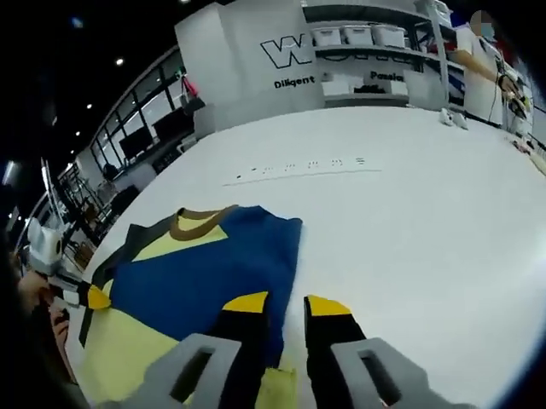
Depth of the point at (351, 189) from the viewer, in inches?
Approximately 9.1 in.
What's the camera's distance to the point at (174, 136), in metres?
The point at (174, 136) sits about 1.963 m away.
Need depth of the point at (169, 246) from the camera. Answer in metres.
About 0.225 m.
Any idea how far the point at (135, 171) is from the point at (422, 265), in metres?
About 2.457 m.
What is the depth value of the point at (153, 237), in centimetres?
Roughly 25.7 cm.
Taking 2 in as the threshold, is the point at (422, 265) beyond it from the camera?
Yes.
